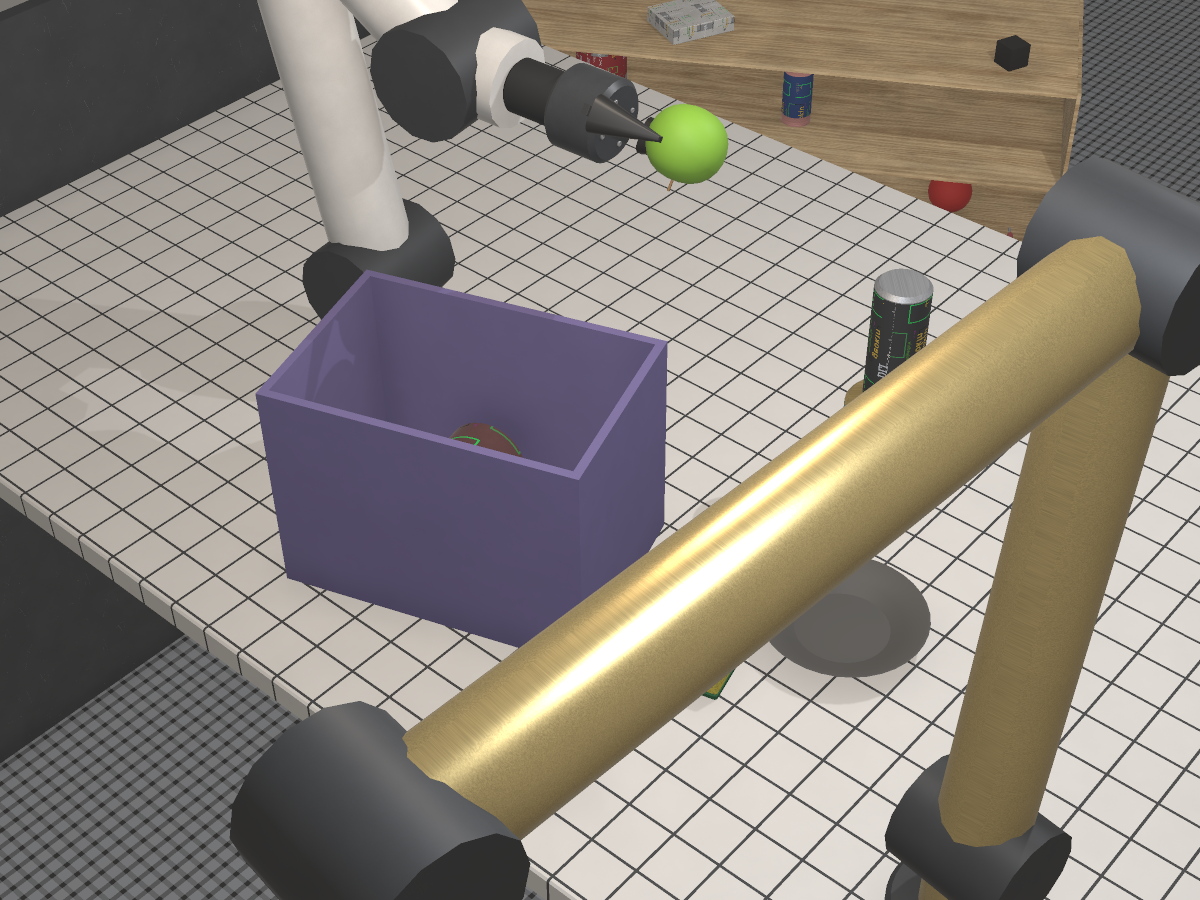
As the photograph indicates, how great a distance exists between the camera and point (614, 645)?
2.647 ft

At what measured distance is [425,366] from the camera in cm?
169.9

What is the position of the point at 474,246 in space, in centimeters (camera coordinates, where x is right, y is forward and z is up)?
(-14.7, 208.4, 23.8)

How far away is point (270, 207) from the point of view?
2.152 metres

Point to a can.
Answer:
[896, 321]

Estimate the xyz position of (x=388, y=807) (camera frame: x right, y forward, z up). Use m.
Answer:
(-0.088, 0.744, -0.149)

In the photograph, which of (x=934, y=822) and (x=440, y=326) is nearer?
(x=934, y=822)

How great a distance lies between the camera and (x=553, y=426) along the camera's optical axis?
1681 millimetres

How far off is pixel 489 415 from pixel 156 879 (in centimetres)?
103.5

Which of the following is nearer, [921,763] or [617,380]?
[921,763]

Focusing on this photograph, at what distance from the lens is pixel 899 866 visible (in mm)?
1369

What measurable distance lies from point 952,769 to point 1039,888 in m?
0.125

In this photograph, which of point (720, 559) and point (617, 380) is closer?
point (720, 559)

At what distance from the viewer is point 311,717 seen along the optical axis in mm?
782

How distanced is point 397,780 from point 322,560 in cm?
89.0

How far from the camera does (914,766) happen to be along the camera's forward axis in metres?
1.487

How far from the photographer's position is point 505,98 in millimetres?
1590

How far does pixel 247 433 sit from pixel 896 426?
42.12 inches
